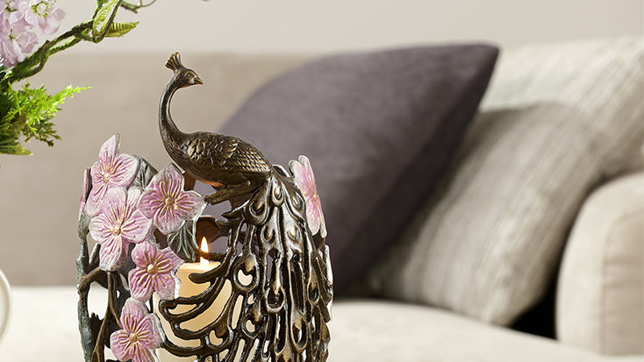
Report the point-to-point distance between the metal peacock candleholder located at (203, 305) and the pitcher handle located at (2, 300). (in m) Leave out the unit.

0.27

